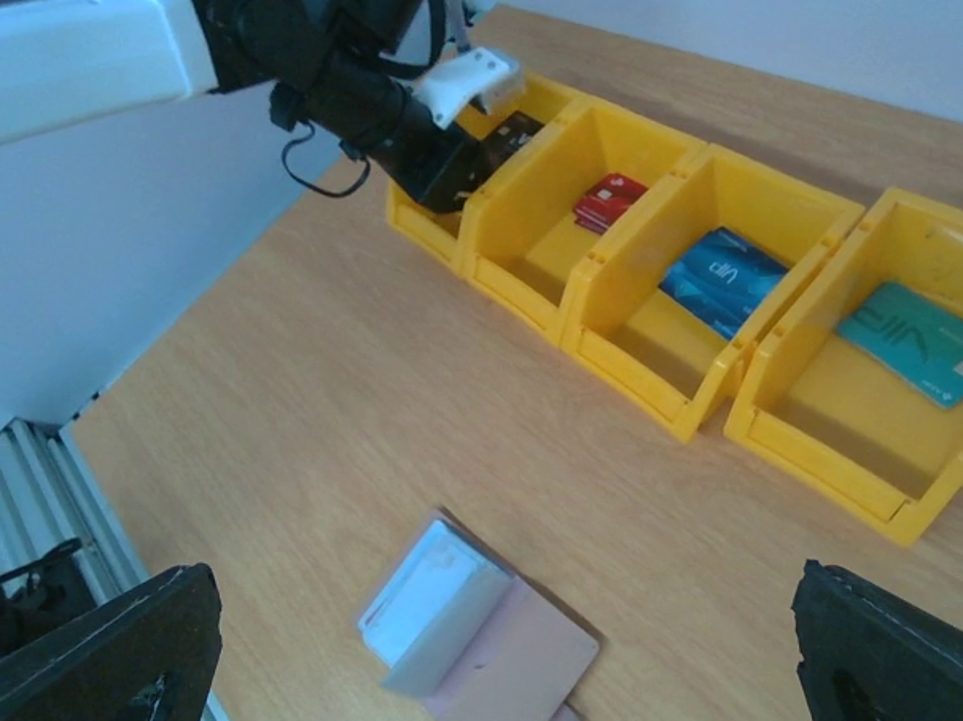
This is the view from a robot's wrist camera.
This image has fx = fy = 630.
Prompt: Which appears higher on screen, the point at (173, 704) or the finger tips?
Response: the finger tips

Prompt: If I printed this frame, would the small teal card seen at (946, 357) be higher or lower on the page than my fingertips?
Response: higher

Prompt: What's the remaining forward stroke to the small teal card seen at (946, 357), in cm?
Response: 29.4 centimeters

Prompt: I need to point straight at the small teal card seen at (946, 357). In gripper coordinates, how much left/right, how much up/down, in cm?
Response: 28.1 centimeters right and 8.9 centimeters down

